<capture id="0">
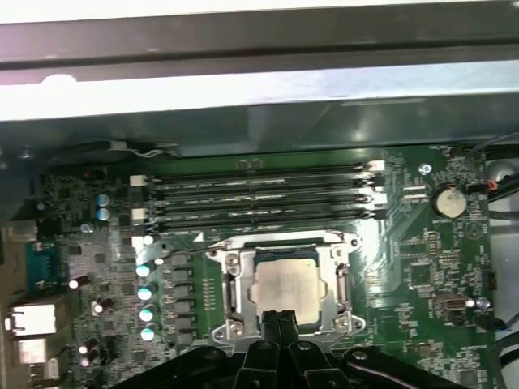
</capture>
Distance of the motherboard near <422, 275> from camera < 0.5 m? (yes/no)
yes
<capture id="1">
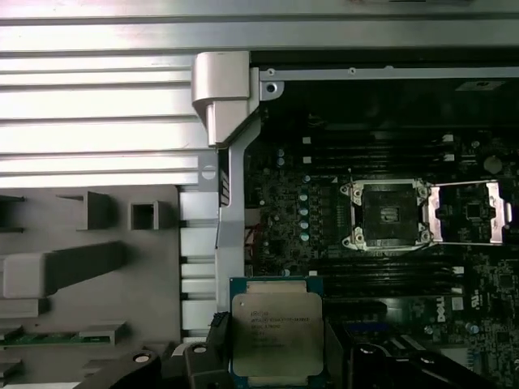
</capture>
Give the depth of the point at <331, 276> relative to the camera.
approximately 0.334 m
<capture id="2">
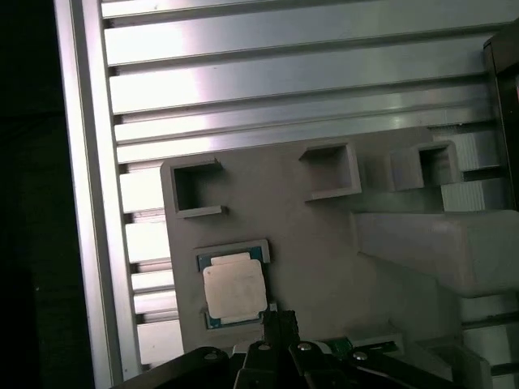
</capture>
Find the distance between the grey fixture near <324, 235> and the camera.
approximately 0.251 m
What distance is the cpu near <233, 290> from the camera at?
approximately 0.232 m
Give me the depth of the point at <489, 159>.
approximately 0.261 m
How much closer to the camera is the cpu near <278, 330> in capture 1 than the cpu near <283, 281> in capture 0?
0.059 m
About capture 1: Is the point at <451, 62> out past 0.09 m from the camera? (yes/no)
yes
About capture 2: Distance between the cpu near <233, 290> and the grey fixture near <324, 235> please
approximately 0.081 m
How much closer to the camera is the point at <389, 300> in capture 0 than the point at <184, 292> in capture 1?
0.133 m
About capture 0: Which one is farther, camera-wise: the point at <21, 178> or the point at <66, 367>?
the point at <66, 367>
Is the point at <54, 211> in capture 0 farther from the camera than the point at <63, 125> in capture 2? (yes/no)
no
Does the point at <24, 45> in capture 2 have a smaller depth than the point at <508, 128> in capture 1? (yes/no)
no
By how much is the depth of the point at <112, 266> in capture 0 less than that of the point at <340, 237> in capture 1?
0.125 m
